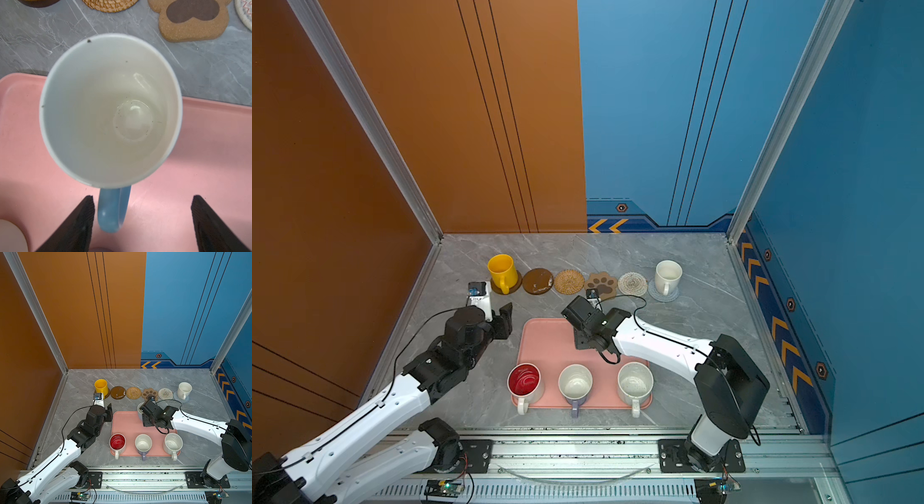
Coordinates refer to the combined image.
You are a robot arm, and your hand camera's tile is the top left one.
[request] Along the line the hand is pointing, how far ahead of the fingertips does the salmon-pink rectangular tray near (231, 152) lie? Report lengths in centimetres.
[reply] 7.7 cm
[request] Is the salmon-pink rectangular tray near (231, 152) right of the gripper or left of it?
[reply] Right
